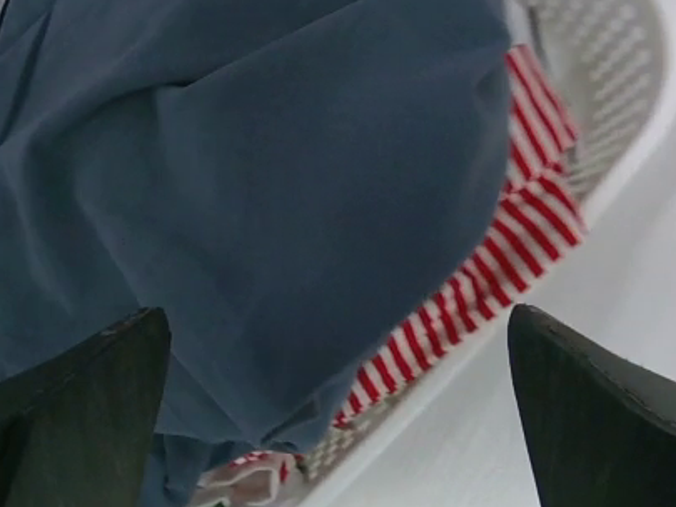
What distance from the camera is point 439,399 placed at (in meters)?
0.369

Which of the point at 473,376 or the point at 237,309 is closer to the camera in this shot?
the point at 237,309

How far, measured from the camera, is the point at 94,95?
0.678 ft

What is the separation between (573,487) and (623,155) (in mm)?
209

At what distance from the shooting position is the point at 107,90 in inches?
8.06

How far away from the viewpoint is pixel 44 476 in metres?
0.090

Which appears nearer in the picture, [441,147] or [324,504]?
[441,147]

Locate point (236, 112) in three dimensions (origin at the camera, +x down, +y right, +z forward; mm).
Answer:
(-42, -30, 194)

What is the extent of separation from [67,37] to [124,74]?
0.181ft

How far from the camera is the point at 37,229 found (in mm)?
232

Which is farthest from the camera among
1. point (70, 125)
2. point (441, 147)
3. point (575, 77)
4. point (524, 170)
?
point (575, 77)

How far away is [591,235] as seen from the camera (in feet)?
1.200

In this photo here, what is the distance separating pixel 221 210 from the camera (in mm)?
194

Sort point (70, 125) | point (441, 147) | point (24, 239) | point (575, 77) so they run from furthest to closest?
1. point (575, 77)
2. point (24, 239)
3. point (70, 125)
4. point (441, 147)

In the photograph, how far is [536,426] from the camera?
132 mm

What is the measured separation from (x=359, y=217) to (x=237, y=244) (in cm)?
3.7

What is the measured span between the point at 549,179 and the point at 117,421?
21.3 centimetres

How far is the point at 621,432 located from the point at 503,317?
190 mm

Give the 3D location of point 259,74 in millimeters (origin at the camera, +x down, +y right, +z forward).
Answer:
(-54, -24, 194)

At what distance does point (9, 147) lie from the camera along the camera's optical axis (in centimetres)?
23.2

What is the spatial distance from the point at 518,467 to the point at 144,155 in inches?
10.56

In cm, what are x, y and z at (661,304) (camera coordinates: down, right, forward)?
(2.8, 17.7, 35.7)

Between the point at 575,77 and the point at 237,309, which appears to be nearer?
the point at 237,309
